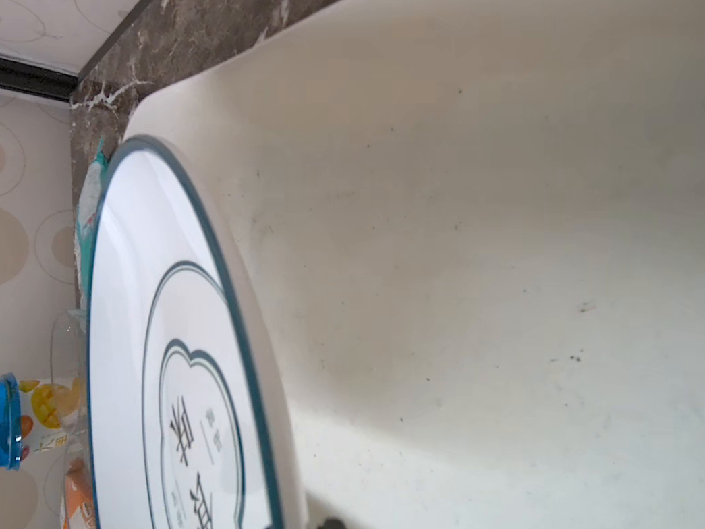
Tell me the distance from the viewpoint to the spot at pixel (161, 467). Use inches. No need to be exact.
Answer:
Approximately 7 in
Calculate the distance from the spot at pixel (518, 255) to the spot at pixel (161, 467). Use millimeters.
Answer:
Approximately 157 mm
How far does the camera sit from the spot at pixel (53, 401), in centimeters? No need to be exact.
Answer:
Approximately 46 cm
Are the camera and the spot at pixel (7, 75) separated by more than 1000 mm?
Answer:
No
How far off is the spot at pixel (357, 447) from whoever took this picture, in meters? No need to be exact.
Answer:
Approximately 0.22 m
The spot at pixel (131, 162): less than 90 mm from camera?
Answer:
No
